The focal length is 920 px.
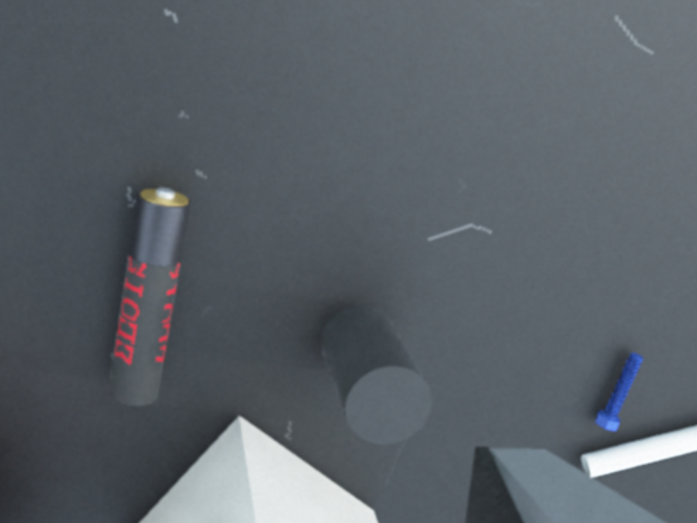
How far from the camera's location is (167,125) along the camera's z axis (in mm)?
176

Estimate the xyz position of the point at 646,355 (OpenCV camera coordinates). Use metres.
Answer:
(0.067, 0.021, 0.217)

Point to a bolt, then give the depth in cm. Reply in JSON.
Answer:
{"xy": [619, 394], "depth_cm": 21.5}

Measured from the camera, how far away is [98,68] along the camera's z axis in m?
0.170

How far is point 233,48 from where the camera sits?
0.173 m

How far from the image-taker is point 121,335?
0.596ft

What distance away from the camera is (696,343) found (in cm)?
21.8

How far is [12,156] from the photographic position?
0.566 feet

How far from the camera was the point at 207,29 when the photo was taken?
171 mm

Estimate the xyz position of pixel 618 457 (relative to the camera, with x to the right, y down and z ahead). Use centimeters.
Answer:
(6.2, 4.5, 22.0)

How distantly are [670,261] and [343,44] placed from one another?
0.089 meters

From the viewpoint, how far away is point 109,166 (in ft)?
0.580

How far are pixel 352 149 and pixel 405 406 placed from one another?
0.170 feet

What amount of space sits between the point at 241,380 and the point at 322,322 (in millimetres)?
22

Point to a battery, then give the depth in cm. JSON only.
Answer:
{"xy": [148, 295], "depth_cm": 17.7}
